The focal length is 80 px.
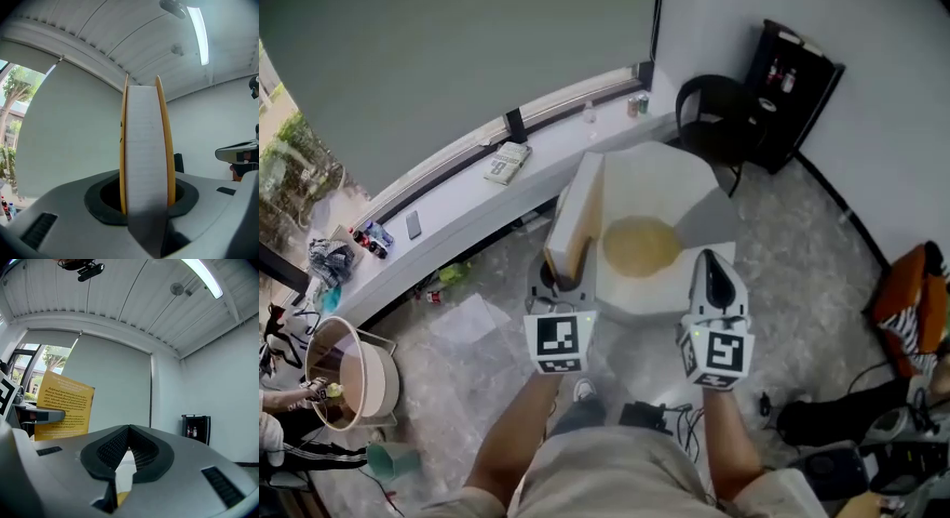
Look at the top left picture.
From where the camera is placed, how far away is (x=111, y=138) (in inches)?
51.53

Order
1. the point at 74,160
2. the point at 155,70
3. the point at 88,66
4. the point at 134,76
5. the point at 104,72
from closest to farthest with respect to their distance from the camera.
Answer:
the point at 74,160 < the point at 88,66 < the point at 104,72 < the point at 155,70 < the point at 134,76

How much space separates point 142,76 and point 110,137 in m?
1.675

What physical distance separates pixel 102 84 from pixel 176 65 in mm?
1712

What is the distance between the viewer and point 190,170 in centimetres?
142.7

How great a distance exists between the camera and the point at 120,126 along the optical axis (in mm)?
1522

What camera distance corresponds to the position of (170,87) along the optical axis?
193.3cm

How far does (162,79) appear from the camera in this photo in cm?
170.9

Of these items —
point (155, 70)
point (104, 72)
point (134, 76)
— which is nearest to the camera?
point (104, 72)

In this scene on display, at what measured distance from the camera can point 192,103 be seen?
1.750m

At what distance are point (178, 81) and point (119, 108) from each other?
181.4 centimetres

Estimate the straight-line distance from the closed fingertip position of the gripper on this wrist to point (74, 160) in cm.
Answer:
104.7

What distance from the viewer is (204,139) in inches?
53.62

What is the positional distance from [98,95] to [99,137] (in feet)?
2.477

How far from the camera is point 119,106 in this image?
164.0cm

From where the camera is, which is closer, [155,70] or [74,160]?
[74,160]

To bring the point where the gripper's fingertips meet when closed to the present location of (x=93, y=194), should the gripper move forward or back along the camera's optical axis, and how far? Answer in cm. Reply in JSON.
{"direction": "back", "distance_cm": 5.1}

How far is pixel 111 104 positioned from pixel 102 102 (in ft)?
0.642

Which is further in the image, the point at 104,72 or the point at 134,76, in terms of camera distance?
the point at 134,76

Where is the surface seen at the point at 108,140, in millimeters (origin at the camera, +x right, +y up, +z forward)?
(-348, -187, 1254)

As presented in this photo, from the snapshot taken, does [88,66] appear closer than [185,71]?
Yes

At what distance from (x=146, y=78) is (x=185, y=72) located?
1.061 metres

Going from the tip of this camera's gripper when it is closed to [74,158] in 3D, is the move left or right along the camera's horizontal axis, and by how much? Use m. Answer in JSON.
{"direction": "left", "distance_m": 0.708}

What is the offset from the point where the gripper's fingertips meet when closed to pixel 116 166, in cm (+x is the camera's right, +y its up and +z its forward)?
(-24.5, -57.3, 112.0)

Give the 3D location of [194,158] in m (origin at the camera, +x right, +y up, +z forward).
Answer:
(1.626, -0.751, 1.434)

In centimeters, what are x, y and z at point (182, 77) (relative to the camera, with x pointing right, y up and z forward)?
(138.3, 143.7, 150.6)

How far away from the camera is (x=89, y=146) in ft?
3.296
